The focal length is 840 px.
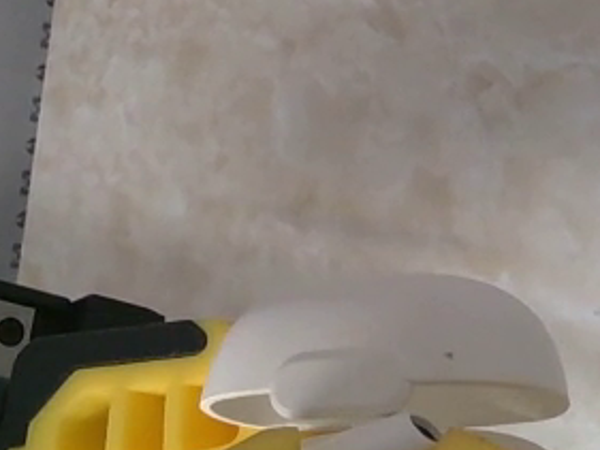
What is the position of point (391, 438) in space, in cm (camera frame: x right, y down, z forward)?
(1.0, 2.2, 9.0)

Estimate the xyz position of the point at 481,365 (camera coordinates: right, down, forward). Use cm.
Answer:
(2.1, 1.6, 9.7)

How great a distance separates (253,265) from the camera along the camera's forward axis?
46.0 centimetres

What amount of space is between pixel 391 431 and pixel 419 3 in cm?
32.4

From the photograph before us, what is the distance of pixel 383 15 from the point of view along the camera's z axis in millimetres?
400

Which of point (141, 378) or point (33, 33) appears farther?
point (33, 33)

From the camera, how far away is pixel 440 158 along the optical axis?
1.234 feet

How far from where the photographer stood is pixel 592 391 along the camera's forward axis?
32.6cm

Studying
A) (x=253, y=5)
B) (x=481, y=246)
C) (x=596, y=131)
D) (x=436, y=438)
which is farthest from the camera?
(x=253, y=5)

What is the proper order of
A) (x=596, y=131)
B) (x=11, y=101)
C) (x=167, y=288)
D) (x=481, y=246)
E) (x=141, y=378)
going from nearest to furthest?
(x=141, y=378) → (x=596, y=131) → (x=481, y=246) → (x=167, y=288) → (x=11, y=101)

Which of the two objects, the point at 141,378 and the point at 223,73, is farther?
the point at 223,73

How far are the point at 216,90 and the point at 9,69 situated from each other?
0.261 metres

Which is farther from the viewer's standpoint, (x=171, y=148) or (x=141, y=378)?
(x=171, y=148)

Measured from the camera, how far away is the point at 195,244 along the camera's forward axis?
49.4 centimetres

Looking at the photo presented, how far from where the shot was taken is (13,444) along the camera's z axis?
0.144 meters

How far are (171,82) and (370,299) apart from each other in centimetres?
42.9

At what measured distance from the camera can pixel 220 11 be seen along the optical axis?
19.00 inches

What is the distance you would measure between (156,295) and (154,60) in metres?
0.145

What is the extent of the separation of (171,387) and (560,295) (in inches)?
9.38

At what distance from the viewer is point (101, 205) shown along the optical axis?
561 millimetres

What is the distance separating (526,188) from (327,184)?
11.2cm

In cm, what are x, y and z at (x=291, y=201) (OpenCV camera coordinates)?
(-0.4, -1.3, 44.1)

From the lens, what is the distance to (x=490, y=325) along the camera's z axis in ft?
0.336
